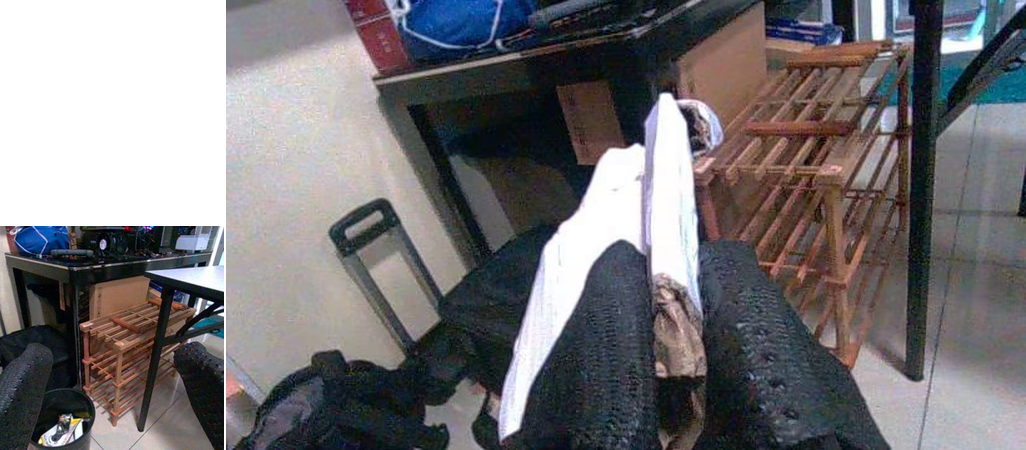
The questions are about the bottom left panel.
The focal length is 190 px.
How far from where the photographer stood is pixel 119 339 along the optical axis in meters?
0.78

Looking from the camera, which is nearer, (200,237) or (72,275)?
(72,275)

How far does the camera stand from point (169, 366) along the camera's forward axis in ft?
3.96

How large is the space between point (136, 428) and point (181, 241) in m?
1.28

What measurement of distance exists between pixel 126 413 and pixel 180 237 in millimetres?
1252

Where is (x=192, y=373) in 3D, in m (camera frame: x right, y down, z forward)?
(0.037, 0.016, 0.088)

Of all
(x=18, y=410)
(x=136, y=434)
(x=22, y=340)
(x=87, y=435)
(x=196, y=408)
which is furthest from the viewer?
(x=22, y=340)

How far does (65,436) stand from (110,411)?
234 mm

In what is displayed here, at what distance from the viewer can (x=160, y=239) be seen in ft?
3.47

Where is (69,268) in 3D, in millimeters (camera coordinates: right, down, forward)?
(-165, -272, 732)

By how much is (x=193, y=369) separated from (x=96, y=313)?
849 millimetres

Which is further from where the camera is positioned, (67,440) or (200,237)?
(200,237)

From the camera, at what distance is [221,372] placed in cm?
7.3

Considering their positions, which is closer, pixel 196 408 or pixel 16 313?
pixel 196 408

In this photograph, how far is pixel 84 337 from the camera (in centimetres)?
84.1

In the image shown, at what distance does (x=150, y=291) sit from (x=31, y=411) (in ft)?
4.07

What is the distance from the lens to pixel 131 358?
87.3 centimetres

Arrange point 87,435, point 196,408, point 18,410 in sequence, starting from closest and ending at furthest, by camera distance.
point 18,410
point 196,408
point 87,435

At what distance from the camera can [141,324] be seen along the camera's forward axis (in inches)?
33.06

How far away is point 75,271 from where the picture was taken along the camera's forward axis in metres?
0.73

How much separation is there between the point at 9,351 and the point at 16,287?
0.46 meters

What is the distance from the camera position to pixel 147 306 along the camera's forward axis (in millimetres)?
1048

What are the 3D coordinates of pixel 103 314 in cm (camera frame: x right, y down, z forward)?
(-4.1, -12.3, 96.1)
